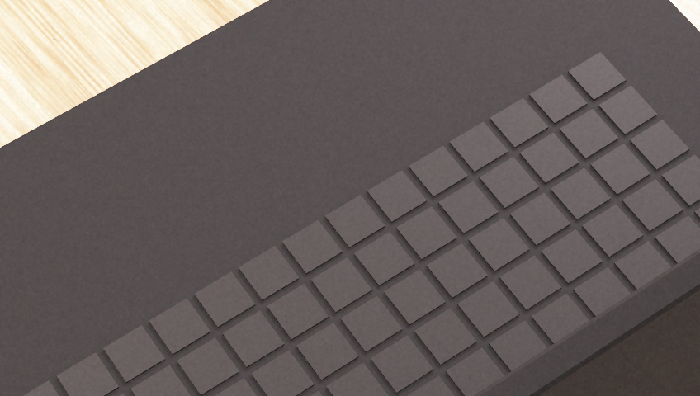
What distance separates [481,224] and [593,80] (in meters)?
0.078

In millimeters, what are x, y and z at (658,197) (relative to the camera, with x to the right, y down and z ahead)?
(115, 0, 653)

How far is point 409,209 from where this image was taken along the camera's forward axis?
2.133 ft

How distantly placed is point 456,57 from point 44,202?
0.169 meters

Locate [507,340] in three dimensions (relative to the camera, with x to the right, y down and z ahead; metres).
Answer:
(0.056, 0.051, 0.624)

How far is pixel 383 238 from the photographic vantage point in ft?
2.113

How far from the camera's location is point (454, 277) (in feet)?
2.087

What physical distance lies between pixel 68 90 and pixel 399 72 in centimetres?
13.1

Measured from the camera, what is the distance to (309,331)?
627 mm

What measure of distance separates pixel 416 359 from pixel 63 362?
0.125 m

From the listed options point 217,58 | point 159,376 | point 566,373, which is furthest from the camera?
point 217,58

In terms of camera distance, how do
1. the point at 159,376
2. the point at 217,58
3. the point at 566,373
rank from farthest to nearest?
the point at 217,58, the point at 159,376, the point at 566,373

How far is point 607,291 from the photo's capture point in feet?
2.077

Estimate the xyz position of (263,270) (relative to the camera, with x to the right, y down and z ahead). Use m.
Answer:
(-0.031, 0.026, 0.638)

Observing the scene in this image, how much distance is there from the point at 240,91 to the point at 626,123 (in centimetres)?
14.8

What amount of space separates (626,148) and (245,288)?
0.154m

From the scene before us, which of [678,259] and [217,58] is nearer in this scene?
[678,259]

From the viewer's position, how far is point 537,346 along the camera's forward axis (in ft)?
2.041

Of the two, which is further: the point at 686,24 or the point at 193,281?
the point at 686,24

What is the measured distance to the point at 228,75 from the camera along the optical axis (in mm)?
681

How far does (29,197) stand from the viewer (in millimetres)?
654

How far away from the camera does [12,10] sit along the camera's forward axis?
0.714m

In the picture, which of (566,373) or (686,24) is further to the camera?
(686,24)
